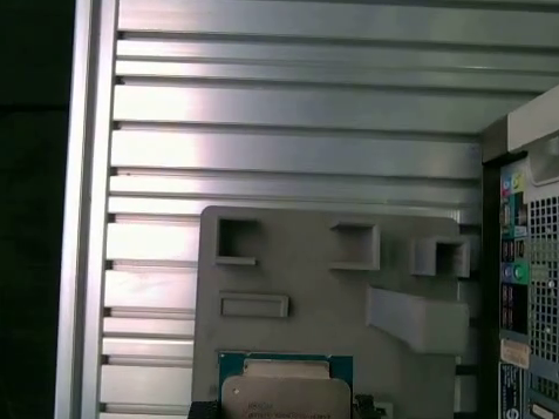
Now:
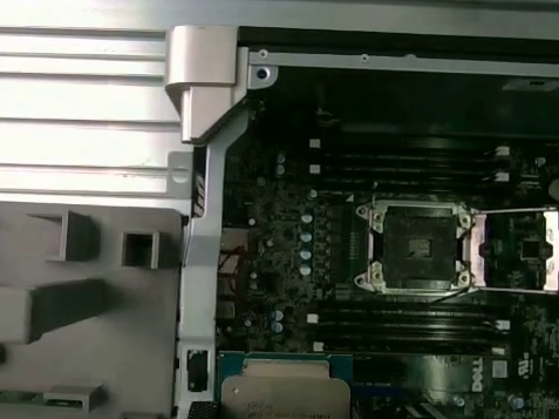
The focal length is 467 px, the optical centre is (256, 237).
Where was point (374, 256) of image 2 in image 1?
out of view
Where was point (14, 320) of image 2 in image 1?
[454, 332]
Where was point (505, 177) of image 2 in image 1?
out of view
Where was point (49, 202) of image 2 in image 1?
[325, 211]
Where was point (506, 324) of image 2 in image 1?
out of view
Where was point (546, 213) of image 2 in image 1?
out of view
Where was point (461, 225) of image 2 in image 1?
out of view
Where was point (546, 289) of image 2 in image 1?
out of view
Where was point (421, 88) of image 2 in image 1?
out of view
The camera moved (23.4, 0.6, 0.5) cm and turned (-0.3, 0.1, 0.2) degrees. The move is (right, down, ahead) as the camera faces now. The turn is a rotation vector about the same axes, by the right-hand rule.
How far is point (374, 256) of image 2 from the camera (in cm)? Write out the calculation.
Same point in image 1: out of view, so can't triangulate
Depth by eye ≈ 37.0 cm
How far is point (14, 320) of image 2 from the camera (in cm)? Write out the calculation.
Same point in image 1: (454, 332)
Lens distortion: small
With the camera's turn undone = (454, 332) rotated by (0.3, -0.1, -0.2) degrees = (453, 329)
Disparity in x = 453 − 14 = 439 px
Pixels from centre = 453 − 256 = 197 px
Depth = (focal length × move right − pixels from centre × move ahead) / disparity = (467 × 23.4 − 197 × 0.5) / 439 = (10927.8 − 98.5) / 439 = 10829.3 / 439 = 24.7 cm
